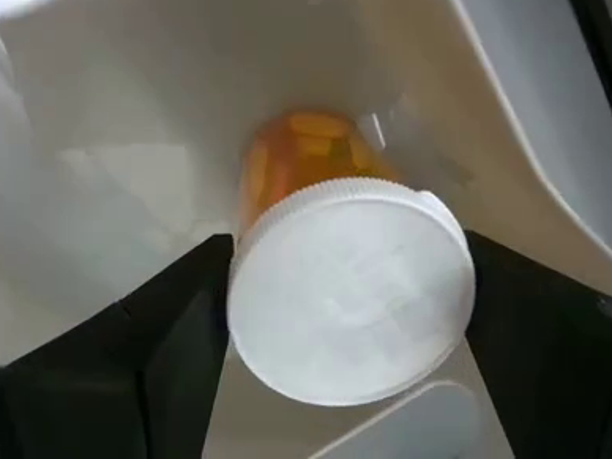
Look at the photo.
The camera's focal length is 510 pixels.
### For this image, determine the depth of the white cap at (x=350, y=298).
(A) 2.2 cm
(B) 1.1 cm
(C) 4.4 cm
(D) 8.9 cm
(D) 8.9 cm

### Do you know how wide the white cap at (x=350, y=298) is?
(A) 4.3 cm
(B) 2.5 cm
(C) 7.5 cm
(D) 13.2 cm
(A) 4.3 cm

